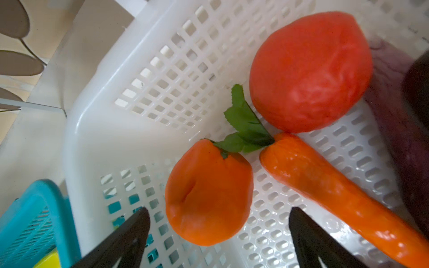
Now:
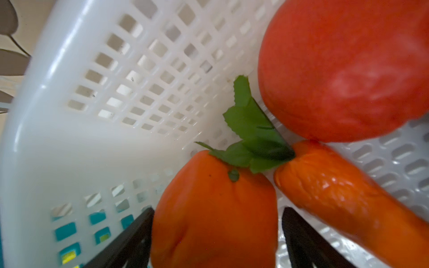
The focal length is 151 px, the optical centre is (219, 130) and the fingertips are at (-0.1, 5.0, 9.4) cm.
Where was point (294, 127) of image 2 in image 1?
[272, 121]
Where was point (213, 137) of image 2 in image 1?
[213, 131]
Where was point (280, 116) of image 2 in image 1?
[263, 115]
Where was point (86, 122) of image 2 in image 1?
[125, 115]
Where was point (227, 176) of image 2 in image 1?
[220, 154]
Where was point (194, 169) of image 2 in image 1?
[198, 148]
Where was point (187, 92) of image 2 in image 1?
[196, 95]
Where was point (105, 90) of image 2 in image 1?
[142, 92]
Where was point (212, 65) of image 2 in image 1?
[216, 77]
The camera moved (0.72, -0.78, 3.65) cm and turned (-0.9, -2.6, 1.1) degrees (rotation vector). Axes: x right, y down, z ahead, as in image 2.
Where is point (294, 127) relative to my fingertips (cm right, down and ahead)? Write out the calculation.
In image 1: (272, 121)
Lens distortion: small
Corrected for the turn = (272, 121) rotated by (0.9, 2.6, -1.1) degrees = (280, 117)
Parallax in x = 280 − 294 = -14 px
Pixels from centre = 280 − 219 = 61 px
Depth = (focal length × move right − pixels from centre × move ahead) / parallax = (151 × 0.72 − 61 × 3.65) / (-14) = (108.72 − 222.65) / (-14) = -113.93 / (-14) = 8.1 cm
Right of the camera = (x − centre x) × depth / focal length = (294 − 219) × 8.1 / 151 = 4.0 cm
Down from the camera = (y − centre y) × depth / focal length = (127 − 130) × 8.1 / 151 = -0.2 cm
Offset = (right, down, depth) − fingertips = (4.0, -0.2, 8.1) − (-0.1, 5.0, 9.4) = (4.1, -5.2, -1.3) cm
Between the fingers? no
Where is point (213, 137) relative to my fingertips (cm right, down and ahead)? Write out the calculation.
In image 1: (213, 131)
Lens distortion: small
Corrected for the turn = (213, 131) rotated by (0.9, 2.6, -1.1) degrees = (220, 129)
Parallax in y = 129 − 137 = -8 px, too small to triangulate
Estimated depth ≈ 14.2 cm
Right of the camera = (x − centre x) × depth / focal length = (213 − 219) × 14.2 / 151 = -0.6 cm
Down from the camera = (y − centre y) × depth / focal length = (137 − 130) × 14.2 / 151 = 0.7 cm
Offset = (right, down, depth) − fingertips = (-0.6, 0.7, 14.2) − (-0.1, 5.0, 9.4) = (-0.5, -4.3, 4.8) cm
Between the fingers? no
